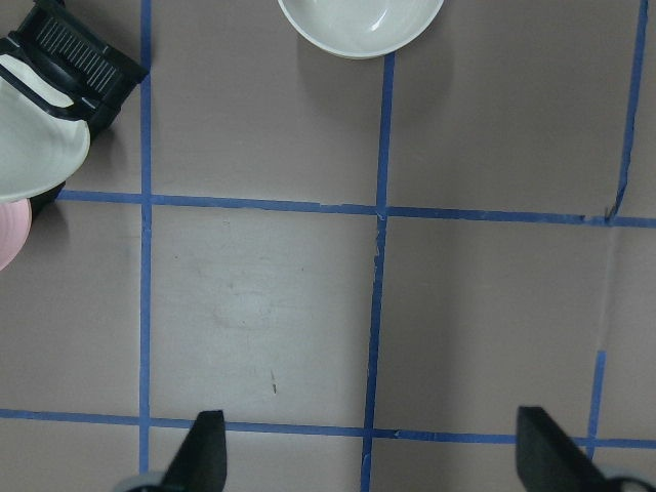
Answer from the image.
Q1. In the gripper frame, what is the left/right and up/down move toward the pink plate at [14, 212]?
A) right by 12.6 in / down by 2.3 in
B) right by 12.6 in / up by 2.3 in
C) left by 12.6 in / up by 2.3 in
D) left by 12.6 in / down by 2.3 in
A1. C

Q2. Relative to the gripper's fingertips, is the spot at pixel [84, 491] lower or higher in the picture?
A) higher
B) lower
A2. B

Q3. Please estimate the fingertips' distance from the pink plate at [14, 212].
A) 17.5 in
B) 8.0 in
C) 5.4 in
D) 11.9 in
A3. A

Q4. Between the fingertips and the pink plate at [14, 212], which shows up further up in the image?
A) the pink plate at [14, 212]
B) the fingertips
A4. A

